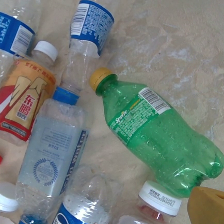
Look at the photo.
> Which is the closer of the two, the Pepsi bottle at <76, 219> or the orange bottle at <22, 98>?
Pepsi bottle
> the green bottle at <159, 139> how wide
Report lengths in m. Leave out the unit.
0.058
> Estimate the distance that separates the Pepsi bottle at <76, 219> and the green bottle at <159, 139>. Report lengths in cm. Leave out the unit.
11.0
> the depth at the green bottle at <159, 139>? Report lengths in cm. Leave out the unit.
18.3
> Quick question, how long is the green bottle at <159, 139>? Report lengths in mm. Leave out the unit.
153
